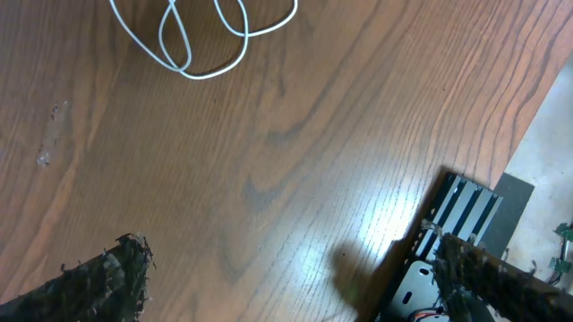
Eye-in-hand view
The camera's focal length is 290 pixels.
Question: Give the depth of the spot at pixel (518,286) relative to the camera. [centimetres]
Answer: 6.2 cm.

Question: how far away is the spot at pixel (383,132) from the camera in this shot
[centimetres]
Answer: 33.1 cm.

Question: How far does the camera sit from the spot at pixel (208,247) (centimetres)?
Answer: 34.6 cm.

Question: In terms of depth, which comes first from the camera: the spot at pixel (560,150) or the spot at pixel (457,76)?
Answer: The spot at pixel (457,76).

